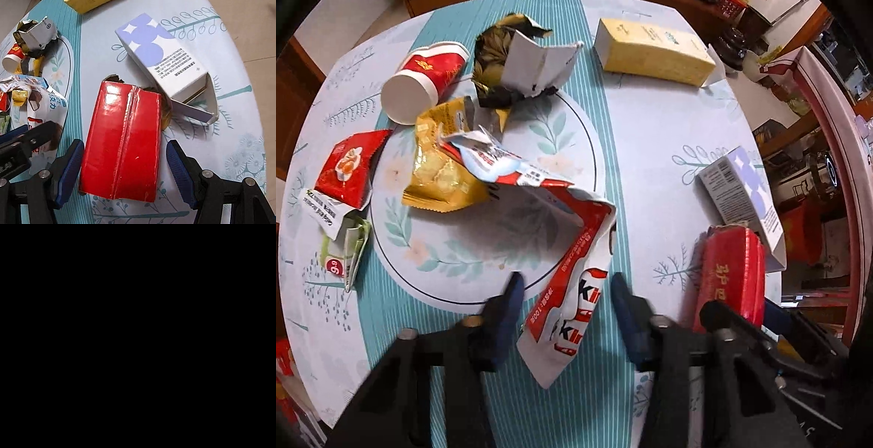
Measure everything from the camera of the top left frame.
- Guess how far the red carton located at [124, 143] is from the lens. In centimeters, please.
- around 11.0 centimeters
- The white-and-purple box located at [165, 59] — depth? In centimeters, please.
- around 12.0 centimeters
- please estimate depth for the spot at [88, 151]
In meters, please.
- around 0.109 meters
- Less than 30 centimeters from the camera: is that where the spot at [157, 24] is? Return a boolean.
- true
